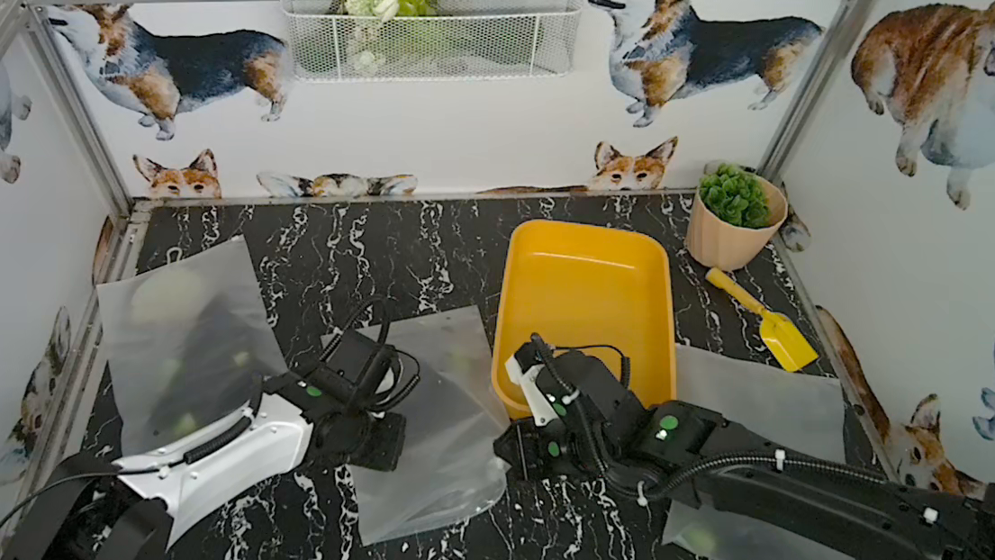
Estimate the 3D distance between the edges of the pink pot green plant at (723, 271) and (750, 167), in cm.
17.3
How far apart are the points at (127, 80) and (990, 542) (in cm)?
116.4
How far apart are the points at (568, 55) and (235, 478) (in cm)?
73.2
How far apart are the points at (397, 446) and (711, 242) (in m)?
0.619
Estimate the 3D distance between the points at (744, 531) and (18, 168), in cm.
106.2
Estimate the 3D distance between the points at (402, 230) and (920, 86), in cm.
78.3
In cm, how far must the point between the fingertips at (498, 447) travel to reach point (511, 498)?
11.3
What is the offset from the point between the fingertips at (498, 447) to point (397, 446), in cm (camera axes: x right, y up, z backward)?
-12.2, 1.2, 4.0
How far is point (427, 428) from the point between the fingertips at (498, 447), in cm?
13.1
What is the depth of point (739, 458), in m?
0.549
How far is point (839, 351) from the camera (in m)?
1.082
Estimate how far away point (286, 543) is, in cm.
85.4
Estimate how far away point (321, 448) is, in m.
0.651
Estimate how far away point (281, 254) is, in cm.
116.3
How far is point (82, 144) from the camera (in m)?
1.124
